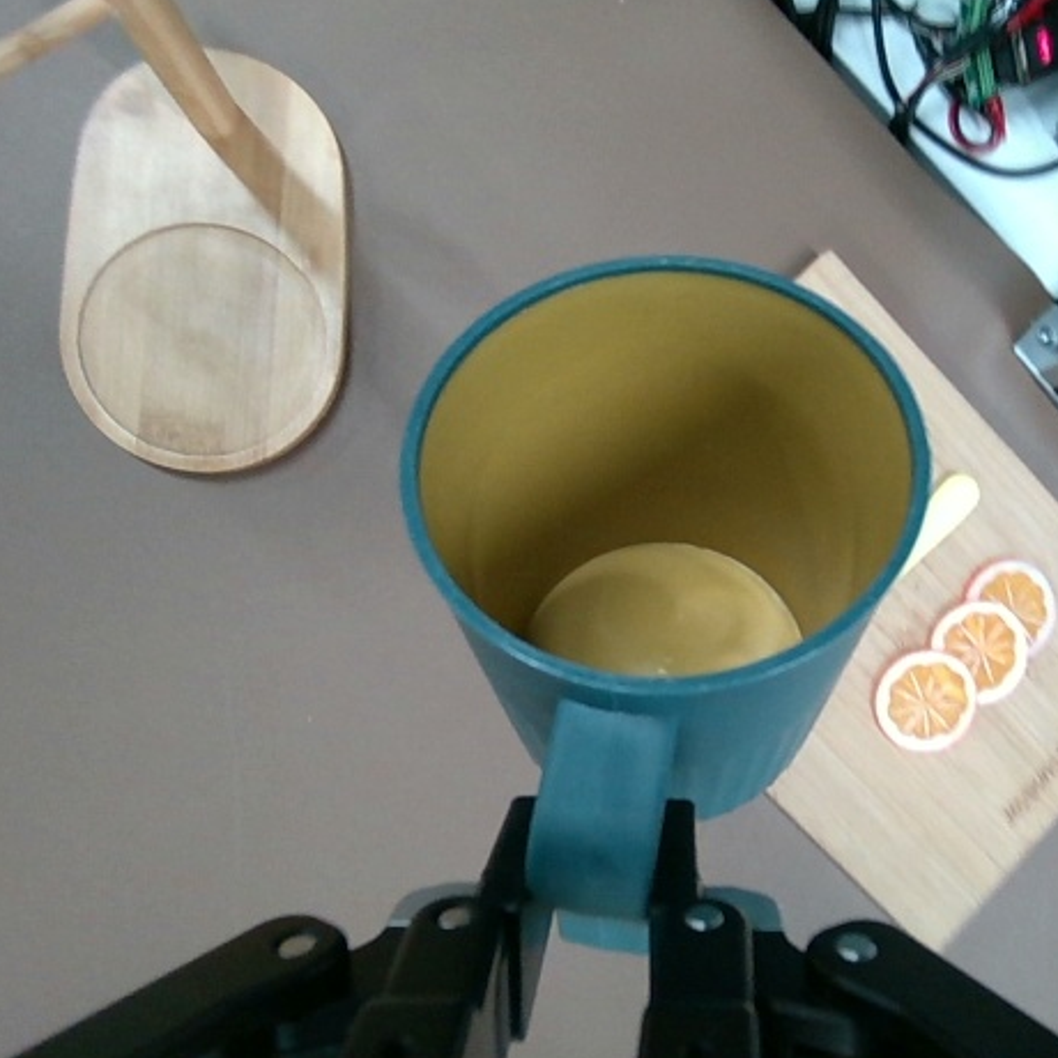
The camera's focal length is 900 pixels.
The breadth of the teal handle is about 18 millimetres.
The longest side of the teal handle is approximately 28 millimetres.
